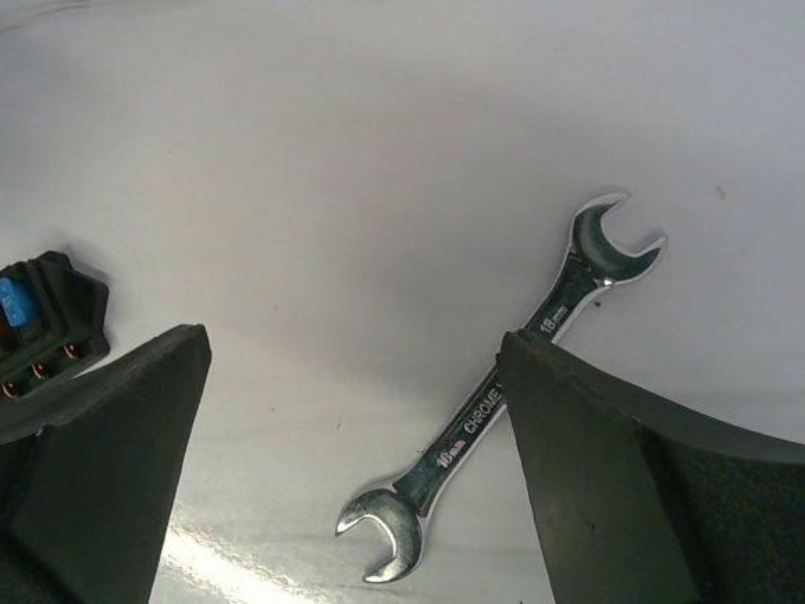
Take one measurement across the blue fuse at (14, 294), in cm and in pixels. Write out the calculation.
Real span ≈ 2.0 cm
Opposite edges: (8, 278), (26, 325)
Span in pixels = √((26 - 8)² + (325 - 278)²) = 50 px
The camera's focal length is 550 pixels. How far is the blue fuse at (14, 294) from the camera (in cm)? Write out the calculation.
Distance = focal length · real span / span in pixels = 550 · 2.0 / 50 = 22.0 cm
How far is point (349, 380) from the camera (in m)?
0.215
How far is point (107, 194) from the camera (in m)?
0.244
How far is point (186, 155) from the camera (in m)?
0.241
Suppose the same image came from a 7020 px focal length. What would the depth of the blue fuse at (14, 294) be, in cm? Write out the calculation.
Distance = focal length · real span / span in pixels = 7020 · 2.0 / 50 = 280.8 cm
